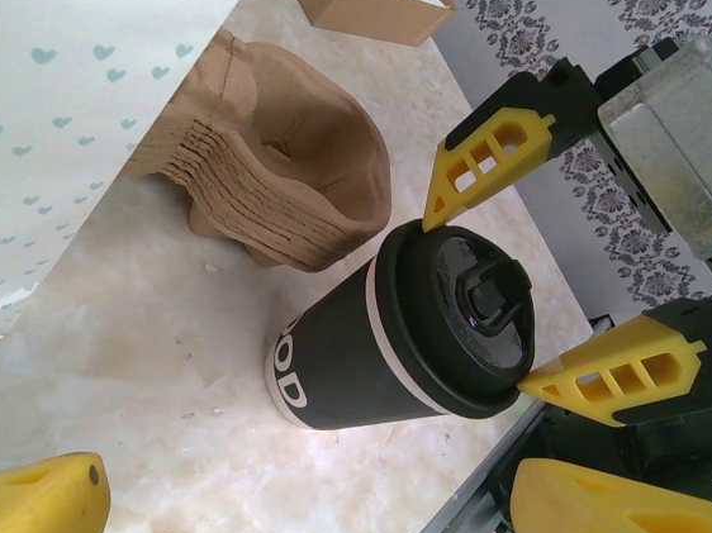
Seen from the wrist camera, the coffee cup at (333, 352) is offset from the fingertips by 10 mm to the right.
The gripper's remaining advance to be level with the coffee cup at (333, 352) is 119 mm.
